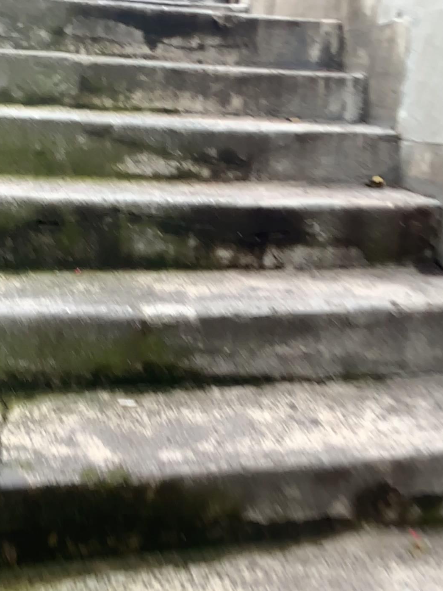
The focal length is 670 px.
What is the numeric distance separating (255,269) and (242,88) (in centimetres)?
81

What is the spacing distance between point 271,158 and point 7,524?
1246 mm

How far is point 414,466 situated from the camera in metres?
1.21

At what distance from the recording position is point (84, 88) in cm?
201

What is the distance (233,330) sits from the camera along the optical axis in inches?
54.4

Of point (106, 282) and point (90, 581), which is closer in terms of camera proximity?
point (90, 581)

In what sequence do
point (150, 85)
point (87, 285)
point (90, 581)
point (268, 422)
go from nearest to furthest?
point (90, 581) < point (268, 422) < point (87, 285) < point (150, 85)

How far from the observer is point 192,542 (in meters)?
1.14

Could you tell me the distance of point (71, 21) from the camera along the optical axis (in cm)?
231

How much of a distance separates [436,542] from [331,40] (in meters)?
1.81

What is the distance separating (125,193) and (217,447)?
0.74 meters

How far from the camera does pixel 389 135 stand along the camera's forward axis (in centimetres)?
200

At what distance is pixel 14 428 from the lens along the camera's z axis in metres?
1.17

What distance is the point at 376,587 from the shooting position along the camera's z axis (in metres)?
1.10

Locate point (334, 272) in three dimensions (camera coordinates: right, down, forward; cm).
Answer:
(27, -5, 164)

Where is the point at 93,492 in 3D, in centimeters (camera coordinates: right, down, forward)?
(-20, 31, 106)

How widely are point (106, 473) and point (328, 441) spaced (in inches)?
16.2

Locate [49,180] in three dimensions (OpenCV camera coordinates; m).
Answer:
(-0.43, -0.28, 1.66)

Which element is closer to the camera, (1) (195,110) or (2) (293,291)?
(2) (293,291)

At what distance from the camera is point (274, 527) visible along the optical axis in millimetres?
1177

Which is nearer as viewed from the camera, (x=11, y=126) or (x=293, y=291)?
(x=293, y=291)

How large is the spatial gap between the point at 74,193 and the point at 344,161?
2.70ft

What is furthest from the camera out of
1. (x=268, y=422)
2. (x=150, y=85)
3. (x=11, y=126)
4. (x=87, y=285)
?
(x=150, y=85)
